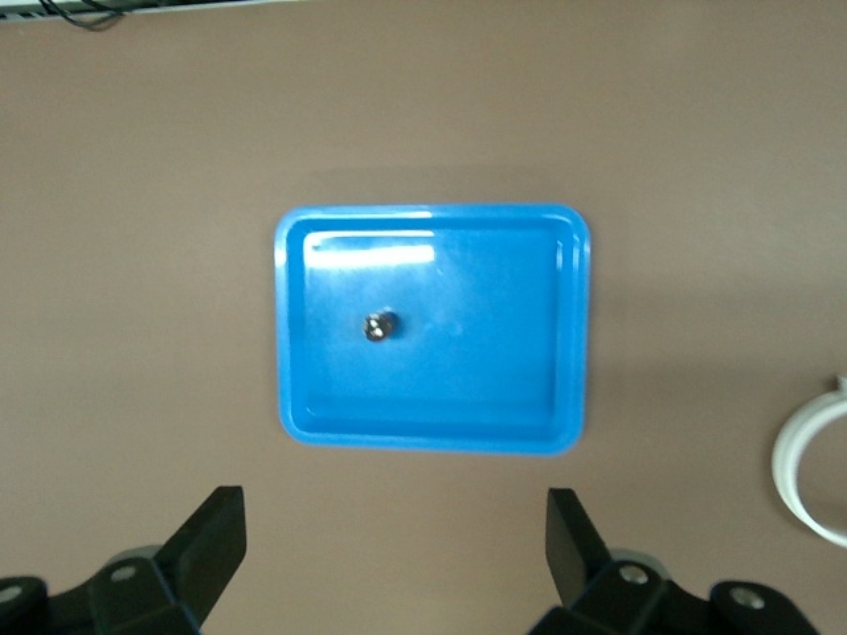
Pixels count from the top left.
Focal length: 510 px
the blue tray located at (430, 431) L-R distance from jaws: 1.3 centimetres right
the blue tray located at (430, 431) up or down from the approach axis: down
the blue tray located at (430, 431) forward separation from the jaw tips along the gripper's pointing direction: 40.3 centimetres
